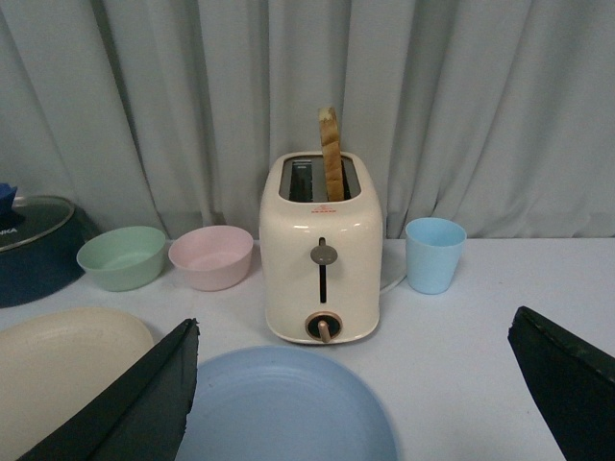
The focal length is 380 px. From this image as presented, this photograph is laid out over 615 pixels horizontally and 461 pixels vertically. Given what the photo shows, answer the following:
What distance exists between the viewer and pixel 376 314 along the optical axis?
424 mm

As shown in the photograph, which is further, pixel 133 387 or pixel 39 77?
pixel 39 77

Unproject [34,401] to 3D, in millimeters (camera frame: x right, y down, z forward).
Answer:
(-270, 164, 373)

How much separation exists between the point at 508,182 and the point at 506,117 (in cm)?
10.2

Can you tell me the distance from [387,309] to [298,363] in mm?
150

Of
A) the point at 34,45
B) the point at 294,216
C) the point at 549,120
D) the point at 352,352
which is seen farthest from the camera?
the point at 549,120

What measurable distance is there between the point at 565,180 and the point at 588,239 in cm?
13.8

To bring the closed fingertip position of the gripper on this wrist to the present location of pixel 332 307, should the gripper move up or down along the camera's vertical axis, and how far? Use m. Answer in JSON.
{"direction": "down", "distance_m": 0.052}

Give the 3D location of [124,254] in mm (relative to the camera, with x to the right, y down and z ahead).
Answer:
(-280, 30, 581)

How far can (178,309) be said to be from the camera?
0.493m

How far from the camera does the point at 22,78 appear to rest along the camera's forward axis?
1.594 feet

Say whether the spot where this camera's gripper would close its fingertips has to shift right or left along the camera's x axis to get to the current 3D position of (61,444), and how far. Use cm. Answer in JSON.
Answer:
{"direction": "left", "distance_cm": 4.9}

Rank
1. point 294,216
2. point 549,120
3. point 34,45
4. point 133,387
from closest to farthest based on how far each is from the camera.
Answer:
point 133,387, point 294,216, point 34,45, point 549,120

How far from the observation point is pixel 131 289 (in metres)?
0.526

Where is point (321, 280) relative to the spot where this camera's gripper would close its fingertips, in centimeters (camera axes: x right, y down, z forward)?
(0.5, 2.2, 27.3)

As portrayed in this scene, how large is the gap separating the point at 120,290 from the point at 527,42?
60.3 cm

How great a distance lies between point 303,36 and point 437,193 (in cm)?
28.5

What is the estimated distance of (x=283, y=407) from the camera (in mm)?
359

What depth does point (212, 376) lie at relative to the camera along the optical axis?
0.377 m

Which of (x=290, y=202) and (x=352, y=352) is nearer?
(x=290, y=202)

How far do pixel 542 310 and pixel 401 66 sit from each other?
1.145ft

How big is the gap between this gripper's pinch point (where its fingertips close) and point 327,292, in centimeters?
28.4

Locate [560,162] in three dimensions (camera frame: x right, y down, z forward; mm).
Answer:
(354, -102, 532)

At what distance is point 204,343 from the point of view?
17.39 inches

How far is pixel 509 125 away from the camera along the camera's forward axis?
50.3cm

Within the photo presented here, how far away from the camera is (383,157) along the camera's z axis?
518 millimetres

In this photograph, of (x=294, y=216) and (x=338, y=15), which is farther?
(x=338, y=15)
